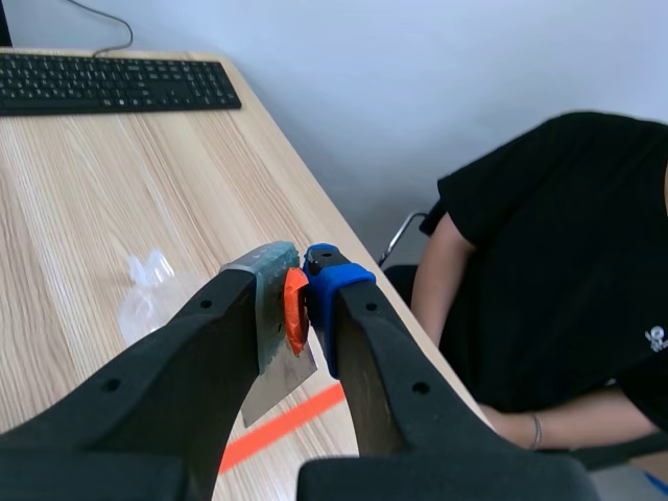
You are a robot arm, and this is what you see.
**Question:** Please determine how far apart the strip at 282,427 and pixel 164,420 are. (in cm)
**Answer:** Roughly 40.0 cm.

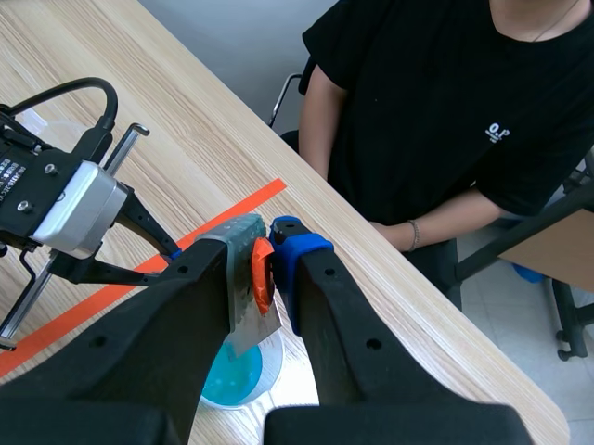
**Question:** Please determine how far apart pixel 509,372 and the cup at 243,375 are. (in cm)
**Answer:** Roughly 38.9 cm.

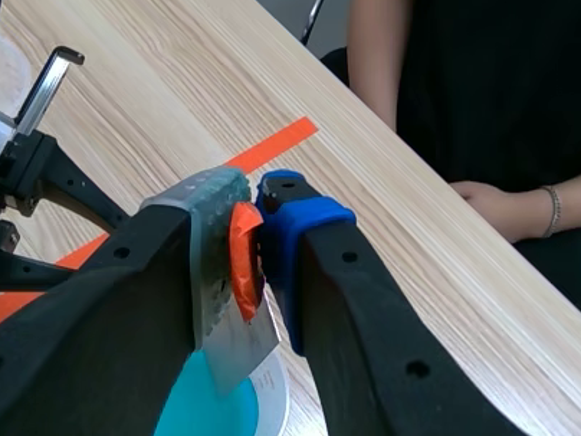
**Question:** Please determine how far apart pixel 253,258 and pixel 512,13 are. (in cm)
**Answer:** Roughly 57.8 cm.

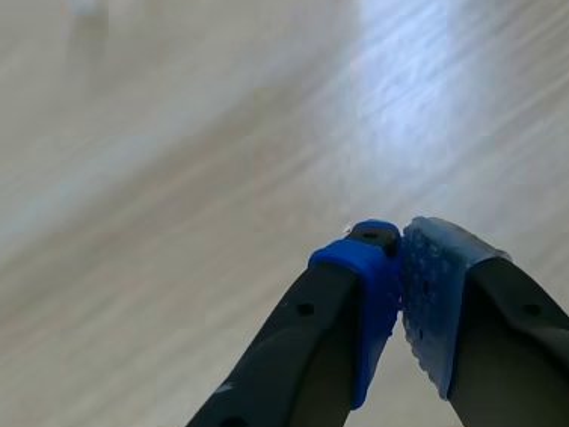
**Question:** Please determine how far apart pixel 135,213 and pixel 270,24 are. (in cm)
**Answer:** Roughly 9.6 cm.

